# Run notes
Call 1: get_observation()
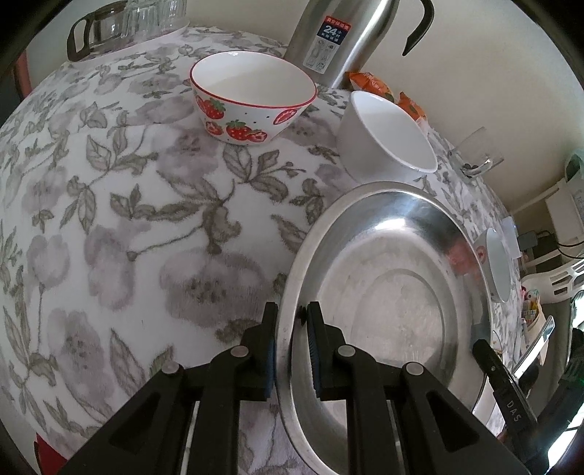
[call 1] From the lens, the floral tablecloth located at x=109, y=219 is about 0.13 m away.
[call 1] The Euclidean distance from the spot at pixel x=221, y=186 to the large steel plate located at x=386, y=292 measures 0.16 m.
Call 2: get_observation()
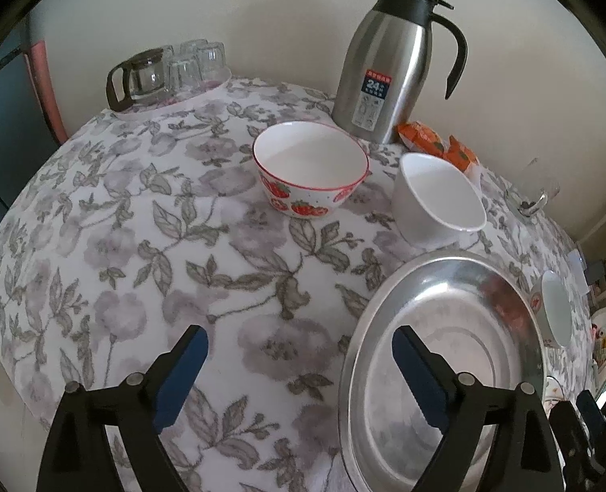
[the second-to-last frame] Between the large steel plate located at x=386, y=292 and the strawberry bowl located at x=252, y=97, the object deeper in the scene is the strawberry bowl.
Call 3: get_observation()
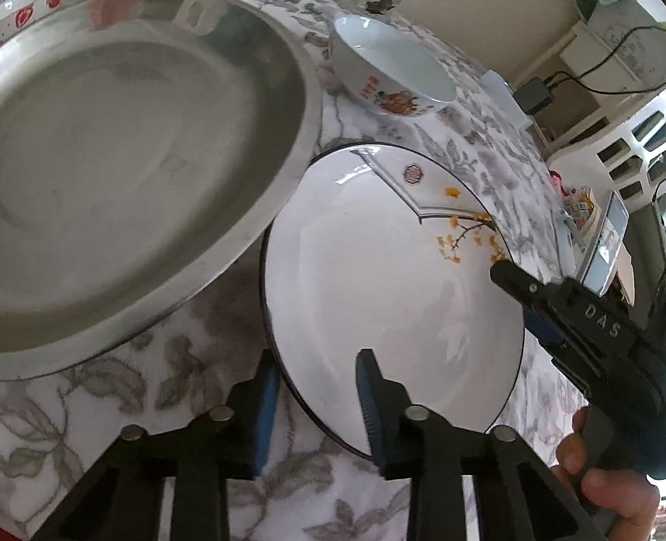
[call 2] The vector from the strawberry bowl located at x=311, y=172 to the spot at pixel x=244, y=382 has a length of 0.23 m.
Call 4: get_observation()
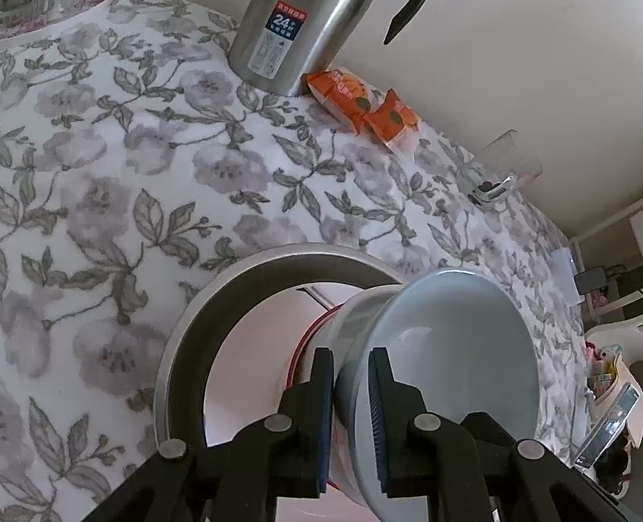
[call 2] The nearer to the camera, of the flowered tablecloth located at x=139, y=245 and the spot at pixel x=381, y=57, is the flowered tablecloth located at x=139, y=245.
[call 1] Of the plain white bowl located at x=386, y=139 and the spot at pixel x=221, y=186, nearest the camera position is the spot at pixel x=221, y=186.
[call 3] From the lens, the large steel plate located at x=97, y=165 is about 0.10 m away.
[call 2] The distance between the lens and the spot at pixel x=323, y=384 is 0.17 m.
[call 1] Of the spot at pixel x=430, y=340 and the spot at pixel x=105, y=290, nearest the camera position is the spot at pixel x=105, y=290.
